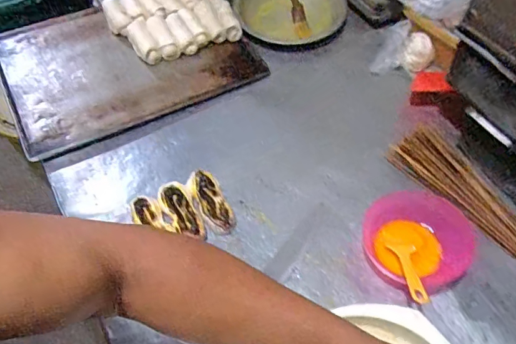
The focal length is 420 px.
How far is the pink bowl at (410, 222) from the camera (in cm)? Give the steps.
Opposite edges: (362, 242), (476, 242)
Real span ≈ 16.0 cm
Span in the image = 476 − 362 = 114 px
Depth = focal length × real span / span in the image = 420 × 16.0 / 114 = 58.9 cm
